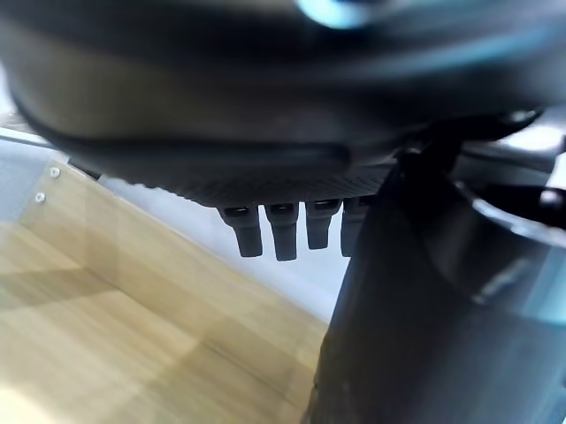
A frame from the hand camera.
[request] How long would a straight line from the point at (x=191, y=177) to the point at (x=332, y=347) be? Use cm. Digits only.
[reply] 7
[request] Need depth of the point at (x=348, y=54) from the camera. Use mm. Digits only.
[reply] 46
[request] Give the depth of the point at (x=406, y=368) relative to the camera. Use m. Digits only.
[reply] 0.07
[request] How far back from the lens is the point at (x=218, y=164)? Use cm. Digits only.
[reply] 6
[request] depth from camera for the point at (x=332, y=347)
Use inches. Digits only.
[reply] 3
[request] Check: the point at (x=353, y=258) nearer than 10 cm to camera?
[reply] Yes.
